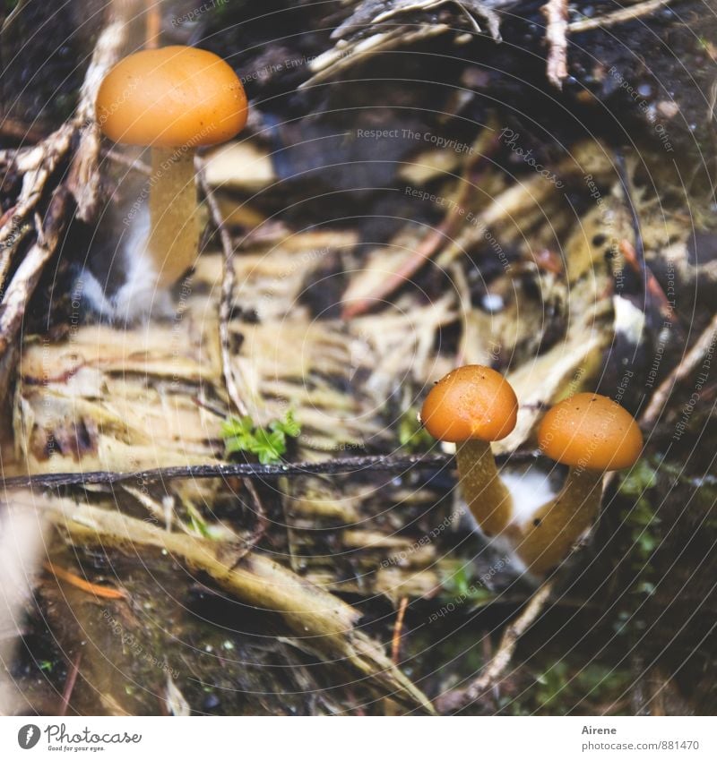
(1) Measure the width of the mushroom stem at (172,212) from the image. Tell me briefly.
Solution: The true width of the mushroom stem at (172,212) is 0.006 m.
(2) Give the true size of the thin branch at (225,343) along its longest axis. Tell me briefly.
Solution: The maximum extent of the thin branch at (225,343) is roughly 0.052 m.
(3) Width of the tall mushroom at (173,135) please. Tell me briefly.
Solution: The width of the tall mushroom at (173,135) is 0.016 m.
